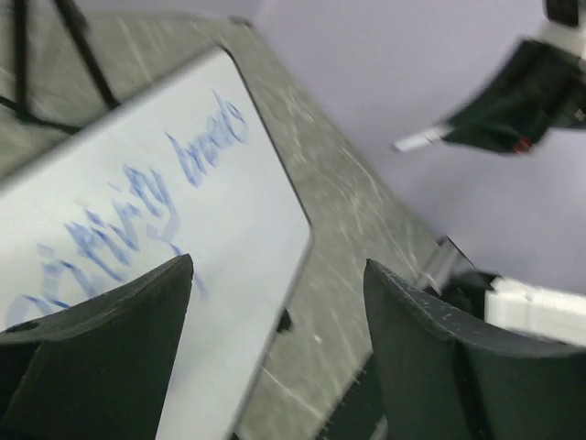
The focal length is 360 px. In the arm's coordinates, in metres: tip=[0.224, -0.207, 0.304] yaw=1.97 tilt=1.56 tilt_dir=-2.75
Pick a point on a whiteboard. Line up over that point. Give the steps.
Whiteboard: at (178, 173)
Going straight down, the gripper lands at: (134, 401)
Error right in the picture ≈ -0.036 m, ignoring height (the point only appears right of the landing spot because of the viewpoint)
Error up in the picture ≈ 0.157 m
Picture right, in the arm's axes = (cos(yaw), sin(yaw)) = (cos(1.97), sin(1.97)) = (-0.389, 0.921)
Picture up, in the arm's axes = (-sin(yaw), cos(yaw)) = (-0.921, -0.389)
Move = error right · picture right + error up · picture up = -0.036 · (-0.389, 0.921) + 0.157 · (-0.921, -0.389) = (-0.131, -0.094) m
New position = tip + move = (0.224, -0.207) + (-0.131, -0.094) = (0.093, -0.301) m
Distance to move = √((-0.131)² + (-0.094)²) = 0.161 m
Lined up before the move (within 0.02 m)? 0.161 ≥ 0.02, so no
